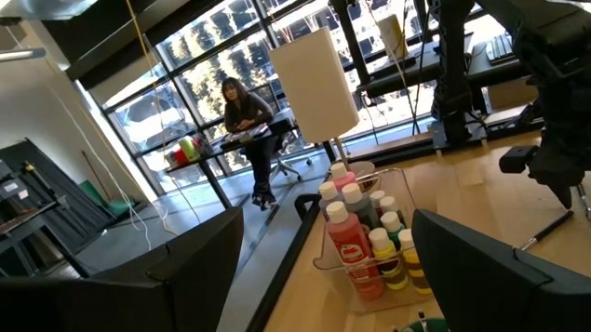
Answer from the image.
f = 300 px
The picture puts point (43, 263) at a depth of 3.75m.
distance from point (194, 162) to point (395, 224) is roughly 2.34m
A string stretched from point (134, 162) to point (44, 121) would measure 1.22m.
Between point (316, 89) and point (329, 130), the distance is 0.10m.
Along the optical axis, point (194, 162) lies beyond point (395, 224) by 2.11m.
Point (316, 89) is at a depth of 0.71m.
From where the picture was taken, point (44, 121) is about 4.11m away.
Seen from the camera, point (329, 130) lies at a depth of 0.75m.
